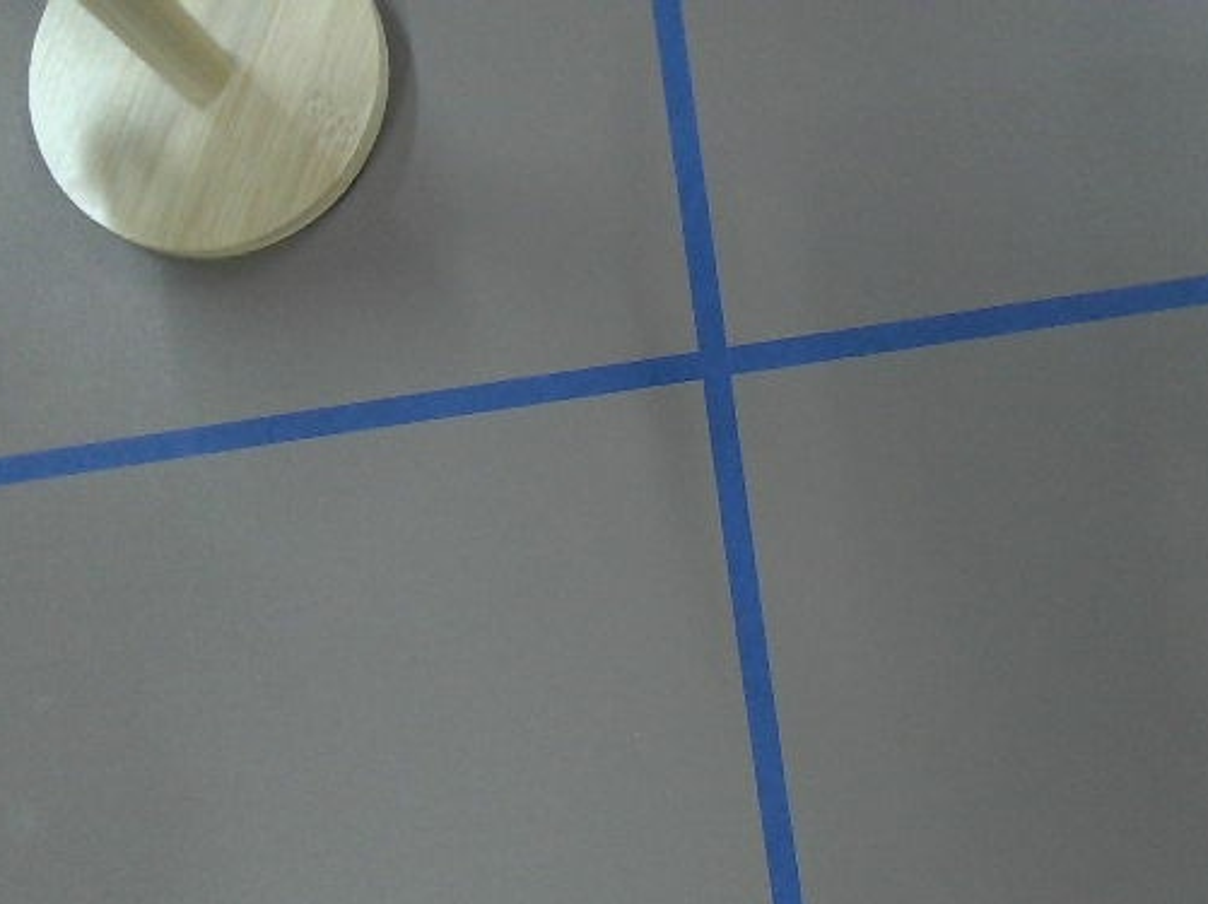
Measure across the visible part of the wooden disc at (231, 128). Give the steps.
Physical size ≈ 12.3 cm
Opposite edges: (34, 128), (377, 128)
Size in the image = 377 - 34 = 343 px
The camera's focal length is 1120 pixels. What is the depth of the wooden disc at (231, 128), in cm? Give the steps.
Distance = focal length · physical size / size in the image = 1120 · 12.3 / 343 = 40.2 cm
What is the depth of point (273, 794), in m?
0.390
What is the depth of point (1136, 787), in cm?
37.7
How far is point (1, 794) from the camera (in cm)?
39.5
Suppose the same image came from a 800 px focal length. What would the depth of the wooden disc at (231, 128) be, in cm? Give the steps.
Distance = focal length · physical size / size in the image = 800 · 12.3 / 343 = 28.7 cm
